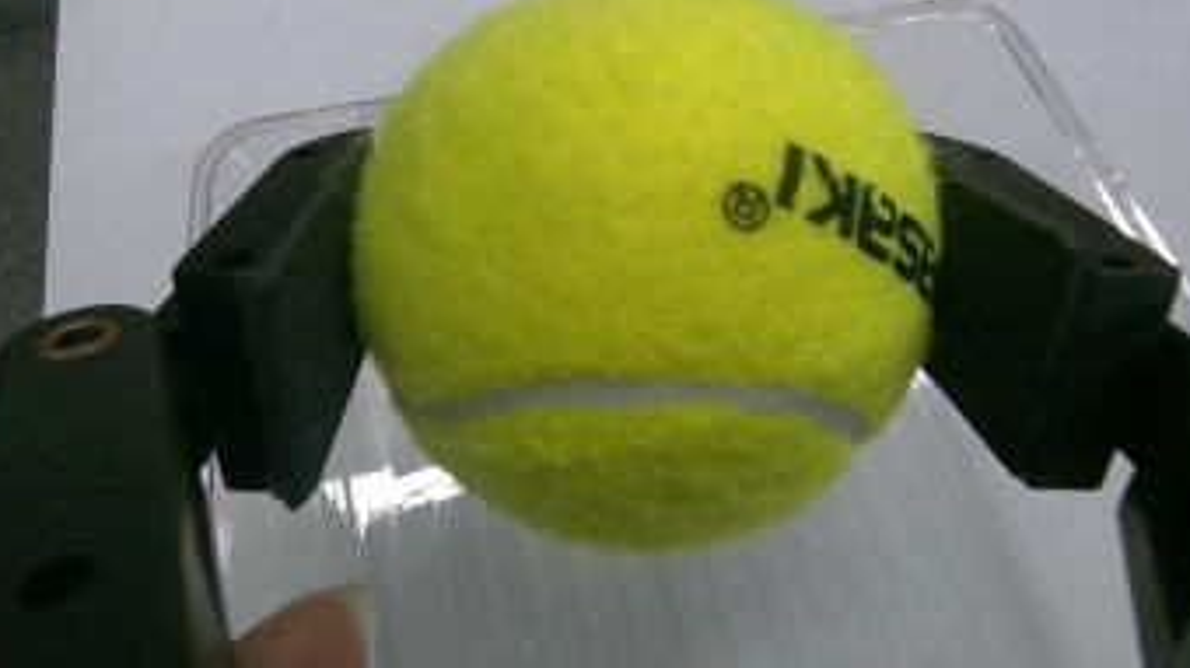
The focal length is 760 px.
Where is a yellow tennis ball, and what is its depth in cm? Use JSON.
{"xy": [649, 243], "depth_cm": 7.5}
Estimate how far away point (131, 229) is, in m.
0.214
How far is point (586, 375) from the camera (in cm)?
7.7
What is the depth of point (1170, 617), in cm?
6.6
